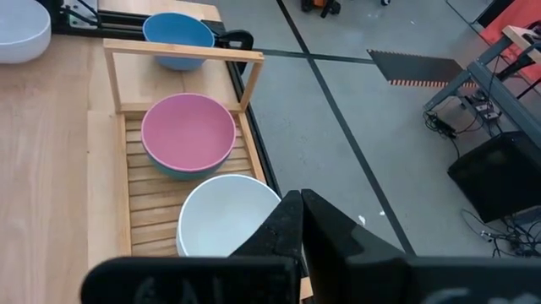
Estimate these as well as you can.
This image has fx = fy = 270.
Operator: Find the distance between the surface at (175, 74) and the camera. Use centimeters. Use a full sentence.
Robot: The surface at (175, 74) has a depth from the camera of 62 cm.
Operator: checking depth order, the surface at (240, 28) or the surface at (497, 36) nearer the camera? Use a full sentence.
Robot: For the surface at (240, 28) versus the surface at (497, 36), closer to the camera is the surface at (240, 28).
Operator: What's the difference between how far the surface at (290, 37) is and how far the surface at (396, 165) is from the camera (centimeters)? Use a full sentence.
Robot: The difference in camera distance, the surface at (290, 37) minus the surface at (396, 165), is 47 cm.
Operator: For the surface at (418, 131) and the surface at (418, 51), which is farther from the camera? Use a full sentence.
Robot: Between the surface at (418, 51) and the surface at (418, 131), the one that lies farther from the camera is the surface at (418, 51).
